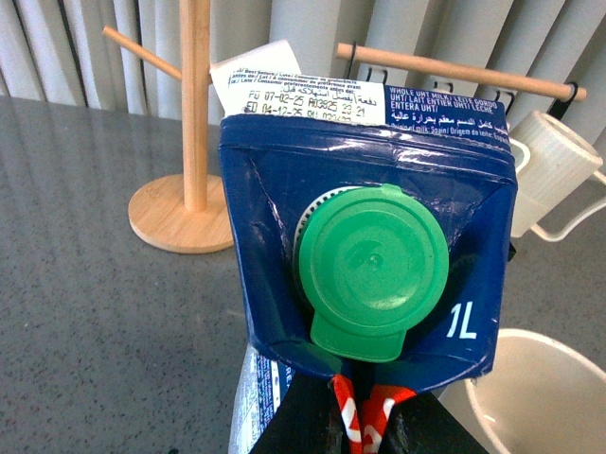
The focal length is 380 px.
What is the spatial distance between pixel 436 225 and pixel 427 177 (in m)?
0.013

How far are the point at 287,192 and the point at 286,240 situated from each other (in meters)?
0.011

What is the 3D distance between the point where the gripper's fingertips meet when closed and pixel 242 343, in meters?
0.195

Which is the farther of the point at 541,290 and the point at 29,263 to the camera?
the point at 541,290

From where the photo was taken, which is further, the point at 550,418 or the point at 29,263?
the point at 29,263

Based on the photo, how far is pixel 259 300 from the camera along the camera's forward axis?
0.234 feet

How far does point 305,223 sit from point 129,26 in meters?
0.522

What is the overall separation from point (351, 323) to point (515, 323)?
0.334m

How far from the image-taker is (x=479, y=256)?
78 mm

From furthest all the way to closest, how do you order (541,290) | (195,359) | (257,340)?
(541,290) > (195,359) > (257,340)

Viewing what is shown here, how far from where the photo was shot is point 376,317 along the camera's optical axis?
74 mm

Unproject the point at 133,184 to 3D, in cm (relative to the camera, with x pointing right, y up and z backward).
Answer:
(-18.8, 5.3, -41.9)

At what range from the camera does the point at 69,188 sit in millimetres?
393

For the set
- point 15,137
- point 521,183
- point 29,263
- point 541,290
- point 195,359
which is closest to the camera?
point 195,359

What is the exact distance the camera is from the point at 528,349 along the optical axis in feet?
0.701

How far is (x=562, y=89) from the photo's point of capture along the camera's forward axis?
14.05 inches

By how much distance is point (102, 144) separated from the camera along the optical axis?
1.570 ft

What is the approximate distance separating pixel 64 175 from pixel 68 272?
16.1cm

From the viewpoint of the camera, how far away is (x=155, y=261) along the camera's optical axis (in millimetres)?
330

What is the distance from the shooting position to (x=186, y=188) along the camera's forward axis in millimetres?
364

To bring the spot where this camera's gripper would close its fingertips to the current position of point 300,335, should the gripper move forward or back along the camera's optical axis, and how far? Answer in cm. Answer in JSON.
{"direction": "back", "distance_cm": 2.7}

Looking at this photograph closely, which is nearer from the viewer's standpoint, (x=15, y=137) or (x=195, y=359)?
(x=195, y=359)

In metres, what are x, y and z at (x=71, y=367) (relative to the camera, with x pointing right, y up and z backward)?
(-0.149, -0.087, -0.241)

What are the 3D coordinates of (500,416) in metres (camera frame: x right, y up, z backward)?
(0.133, -0.124, -0.253)

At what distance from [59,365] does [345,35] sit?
0.484 metres

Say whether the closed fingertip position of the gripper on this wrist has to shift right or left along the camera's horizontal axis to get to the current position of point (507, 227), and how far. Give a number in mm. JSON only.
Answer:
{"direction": "right", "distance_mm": 34}

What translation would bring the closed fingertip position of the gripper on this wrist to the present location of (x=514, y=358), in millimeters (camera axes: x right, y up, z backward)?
(114, -52, -116)
